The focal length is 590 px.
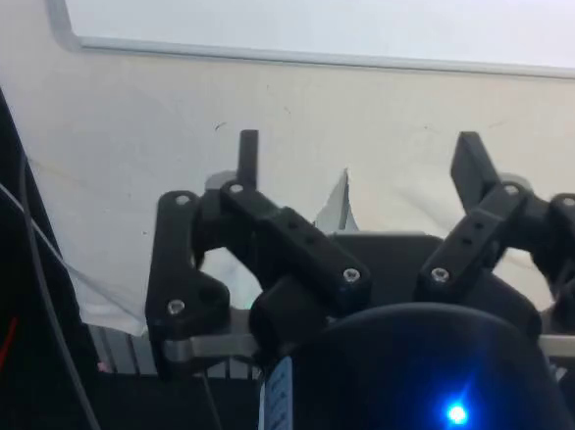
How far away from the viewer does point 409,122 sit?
0.637m

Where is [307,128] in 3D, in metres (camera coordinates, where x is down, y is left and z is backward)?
(-0.094, -0.022, -0.649)

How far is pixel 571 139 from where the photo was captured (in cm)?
64.5

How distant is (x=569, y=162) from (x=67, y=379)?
2.892ft

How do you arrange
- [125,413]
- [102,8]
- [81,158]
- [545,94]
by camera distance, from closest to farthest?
[102,8] < [545,94] < [81,158] < [125,413]

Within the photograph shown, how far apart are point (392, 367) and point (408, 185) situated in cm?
61.3

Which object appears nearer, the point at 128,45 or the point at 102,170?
the point at 128,45

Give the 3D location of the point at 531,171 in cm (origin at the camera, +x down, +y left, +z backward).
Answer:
(-4.8, -27.3, -67.5)

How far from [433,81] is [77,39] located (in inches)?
13.74

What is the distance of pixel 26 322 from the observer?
1128mm

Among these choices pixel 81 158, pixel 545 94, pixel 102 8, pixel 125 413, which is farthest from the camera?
pixel 125 413

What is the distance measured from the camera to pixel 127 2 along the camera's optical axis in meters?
0.548

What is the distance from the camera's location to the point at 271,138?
661 mm

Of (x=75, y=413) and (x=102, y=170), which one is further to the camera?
(x=75, y=413)

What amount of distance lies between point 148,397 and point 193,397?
0.256ft

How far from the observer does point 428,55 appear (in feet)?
1.895

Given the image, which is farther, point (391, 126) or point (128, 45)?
point (391, 126)

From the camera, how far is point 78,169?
708 millimetres

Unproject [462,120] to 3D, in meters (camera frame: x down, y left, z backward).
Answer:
(-0.099, -0.184, -0.633)

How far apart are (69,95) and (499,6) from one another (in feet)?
1.414

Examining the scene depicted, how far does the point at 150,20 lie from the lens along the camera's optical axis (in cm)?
56.0

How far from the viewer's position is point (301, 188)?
716 millimetres

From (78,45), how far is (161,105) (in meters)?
0.098
